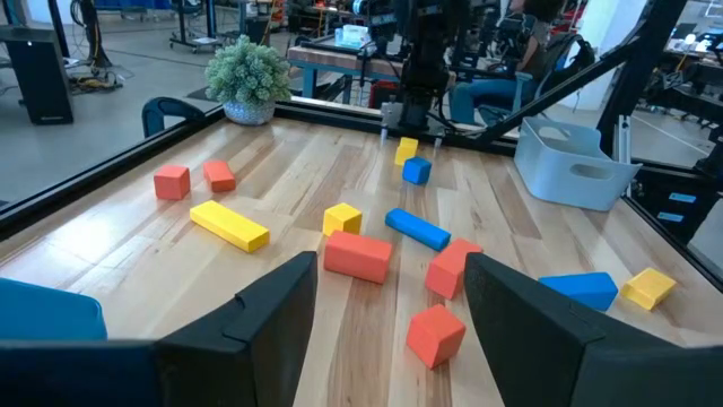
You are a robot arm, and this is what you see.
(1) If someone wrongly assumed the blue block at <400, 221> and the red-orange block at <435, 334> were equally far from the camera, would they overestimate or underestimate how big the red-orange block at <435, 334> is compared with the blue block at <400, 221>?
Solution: overestimate
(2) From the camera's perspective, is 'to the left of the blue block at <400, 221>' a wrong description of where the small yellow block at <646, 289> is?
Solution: yes
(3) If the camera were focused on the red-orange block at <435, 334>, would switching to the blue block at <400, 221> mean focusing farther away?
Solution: yes
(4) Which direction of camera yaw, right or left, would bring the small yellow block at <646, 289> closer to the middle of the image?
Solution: right
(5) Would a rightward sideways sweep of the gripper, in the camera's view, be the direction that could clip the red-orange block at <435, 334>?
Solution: yes
